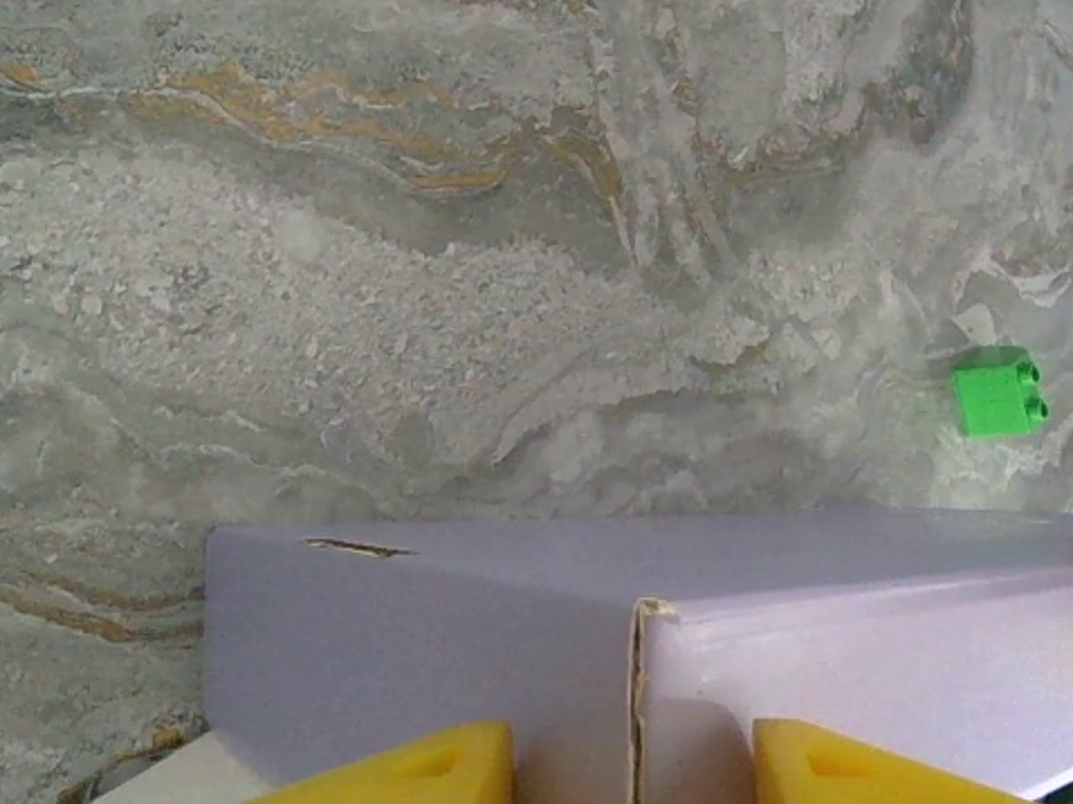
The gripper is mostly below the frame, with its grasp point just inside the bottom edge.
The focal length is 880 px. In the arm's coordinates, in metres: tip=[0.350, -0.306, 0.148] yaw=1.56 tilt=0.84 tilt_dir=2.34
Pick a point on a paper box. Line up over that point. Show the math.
Paper box: pixel (784, 643)
Going straight down, the gripper lands at: (627, 773)
Offset right in the picture ≈ 0.014 m
Offset up in the picture ≈ 0.013 m
Picture right, in the arm's axes = (cos(yaw), sin(yaw)) = (cos(1.56), sin(1.56)) = (0.011, 1.000)
Picture up, in the arm's axes = (-sin(yaw), cos(yaw)) = (-1.000, 0.011)
Move = offset right * picture right + offset up * picture up = 0.014 * (0.011, 1.000) + 0.013 * (-1.000, 0.011) = (-0.013, 0.014) m
Goal = tip + move = (0.350, -0.306) + (-0.013, 0.014) = (0.337, -0.292) m
Distance to move = sqrt((-0.013)^2 + 0.014^2) = 0.019 m
Lined up to begin with (within 0.02 m)? 0.019 < 0.02, so yes
